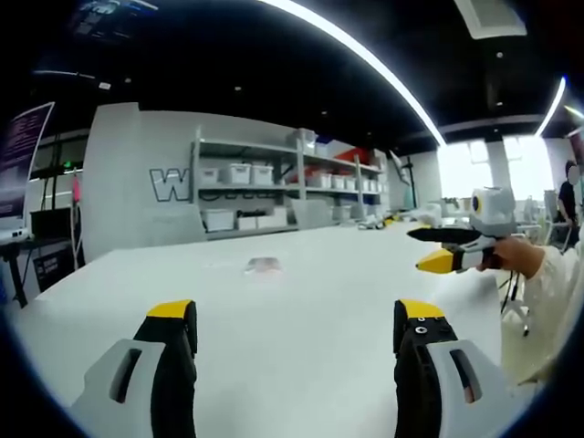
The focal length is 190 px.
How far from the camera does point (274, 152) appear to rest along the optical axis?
9.066 feet

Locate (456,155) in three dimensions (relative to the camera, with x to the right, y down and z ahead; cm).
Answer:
(443.2, -178.7, 374.7)

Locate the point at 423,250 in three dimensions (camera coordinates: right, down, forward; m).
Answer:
(0.401, 0.094, 0.508)

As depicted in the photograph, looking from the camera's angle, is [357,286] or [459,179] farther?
[459,179]

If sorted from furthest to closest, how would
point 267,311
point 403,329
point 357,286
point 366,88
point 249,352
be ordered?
point 366,88, point 357,286, point 267,311, point 249,352, point 403,329

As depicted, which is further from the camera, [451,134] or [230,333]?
[451,134]

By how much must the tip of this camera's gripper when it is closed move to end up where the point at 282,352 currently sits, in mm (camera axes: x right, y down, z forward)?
(-11, 79, 34)

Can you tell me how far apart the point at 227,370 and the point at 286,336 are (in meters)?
0.080

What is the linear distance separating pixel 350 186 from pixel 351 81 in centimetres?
193.7

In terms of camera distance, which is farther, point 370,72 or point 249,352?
point 370,72

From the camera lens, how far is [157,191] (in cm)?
210.1

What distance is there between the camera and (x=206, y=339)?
0.560ft

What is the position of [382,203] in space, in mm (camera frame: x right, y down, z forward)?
(2257, -428, 4684)

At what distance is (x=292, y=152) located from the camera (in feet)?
9.200

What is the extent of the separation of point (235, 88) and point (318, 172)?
1.975m

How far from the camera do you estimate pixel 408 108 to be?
301.5 centimetres

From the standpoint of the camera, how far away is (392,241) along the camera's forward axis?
2.391 feet

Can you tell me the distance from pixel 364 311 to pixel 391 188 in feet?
19.494

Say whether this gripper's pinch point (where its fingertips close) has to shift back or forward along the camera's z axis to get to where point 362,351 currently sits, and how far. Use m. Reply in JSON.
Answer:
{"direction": "forward", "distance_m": 0.023}

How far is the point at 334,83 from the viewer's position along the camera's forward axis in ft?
8.045

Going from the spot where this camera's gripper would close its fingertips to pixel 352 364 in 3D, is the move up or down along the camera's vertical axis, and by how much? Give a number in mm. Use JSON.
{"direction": "down", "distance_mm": 77}

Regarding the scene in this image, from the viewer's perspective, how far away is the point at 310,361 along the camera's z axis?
143 millimetres

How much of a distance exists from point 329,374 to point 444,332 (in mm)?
108

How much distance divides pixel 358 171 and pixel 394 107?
1.618 metres

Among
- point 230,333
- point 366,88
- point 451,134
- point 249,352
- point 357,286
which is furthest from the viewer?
point 451,134

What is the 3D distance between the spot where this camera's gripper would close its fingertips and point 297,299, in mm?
180

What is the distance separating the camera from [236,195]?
113.78 inches
